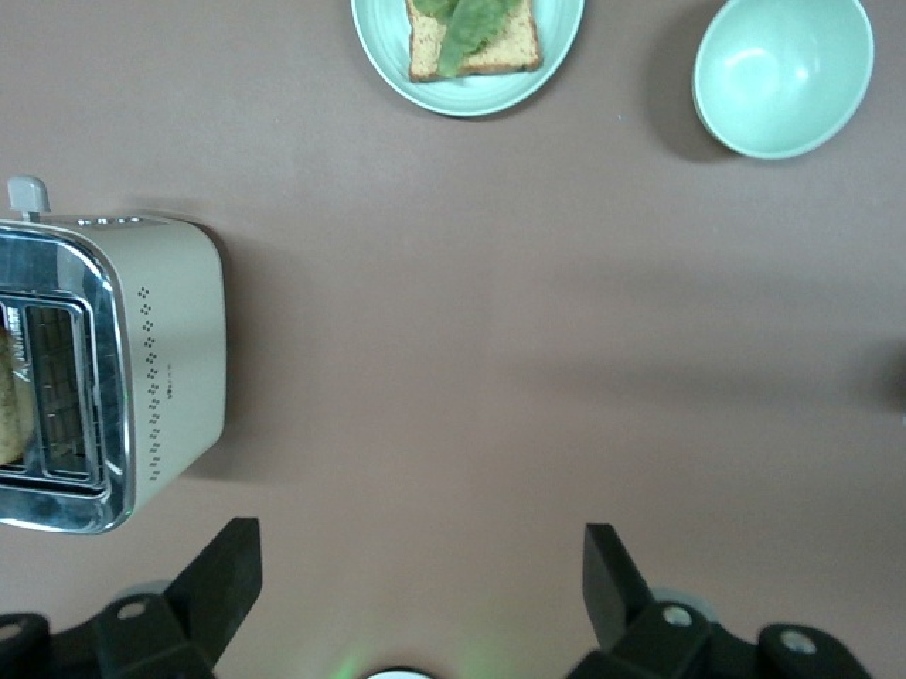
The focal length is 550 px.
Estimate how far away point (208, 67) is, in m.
0.514
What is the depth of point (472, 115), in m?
0.491
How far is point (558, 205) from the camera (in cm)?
52.5
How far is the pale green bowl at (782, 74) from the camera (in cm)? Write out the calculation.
Actual size ≈ 14.0 cm
Opposite edges: (691, 79), (869, 79)
Apparent size = 869 − 691 = 178 px
Distance from the camera = focal length × actual size / apparent size = 550 × 14.0 / 178 = 43.3 cm
